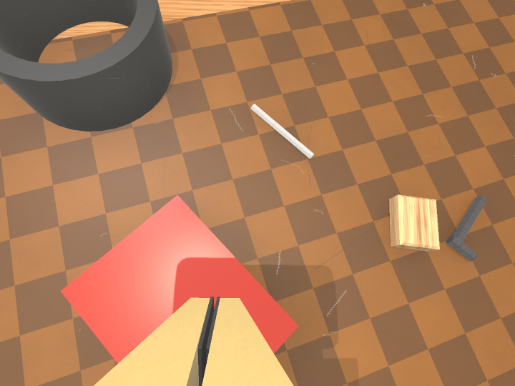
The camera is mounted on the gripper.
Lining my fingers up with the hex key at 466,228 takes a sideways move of 14.0 centimeters right.
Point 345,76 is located 19.4 centimeters from the end effector's fingertips.
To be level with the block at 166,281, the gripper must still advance 4.4 centimeters.
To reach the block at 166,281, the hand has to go left.
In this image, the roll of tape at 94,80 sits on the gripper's left.
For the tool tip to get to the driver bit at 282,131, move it 2.9 centimeters right, 5.1 centimeters up and 12.3 centimeters forward.
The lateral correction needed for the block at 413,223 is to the right.
